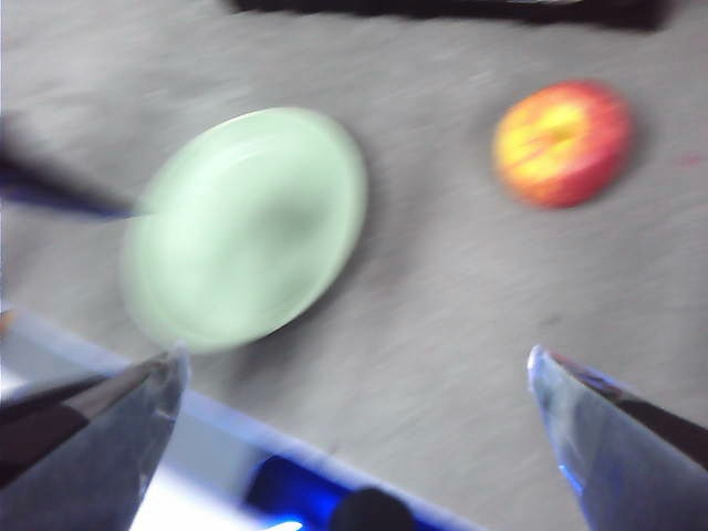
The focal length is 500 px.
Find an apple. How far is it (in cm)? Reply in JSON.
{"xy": [561, 141], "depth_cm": 28.6}
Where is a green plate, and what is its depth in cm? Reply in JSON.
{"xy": [247, 235], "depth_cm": 41.5}
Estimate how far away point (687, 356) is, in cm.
28.1
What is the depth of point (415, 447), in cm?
8.6
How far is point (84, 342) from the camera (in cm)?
43.5
